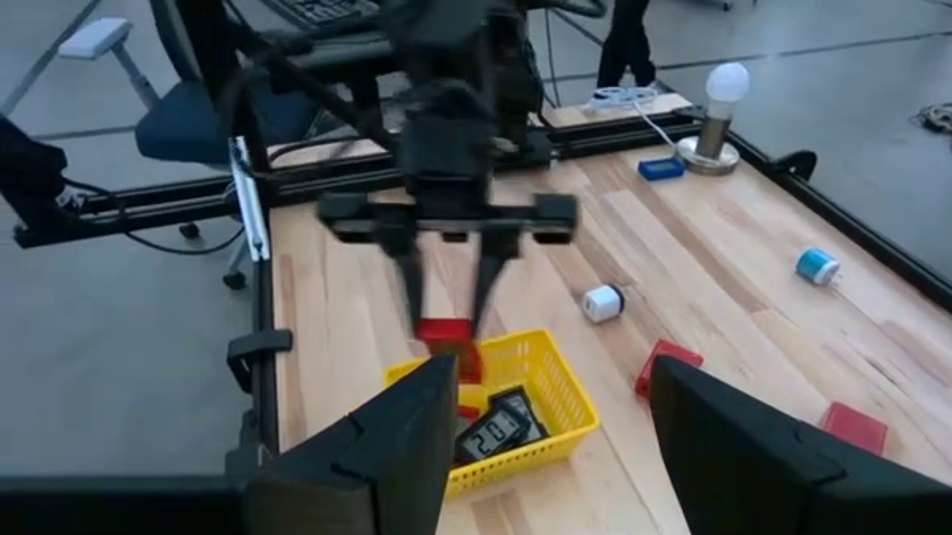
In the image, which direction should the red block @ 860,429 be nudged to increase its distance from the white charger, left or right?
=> right
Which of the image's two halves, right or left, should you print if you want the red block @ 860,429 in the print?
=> right
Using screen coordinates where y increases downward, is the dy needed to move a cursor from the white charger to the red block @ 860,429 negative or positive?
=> positive
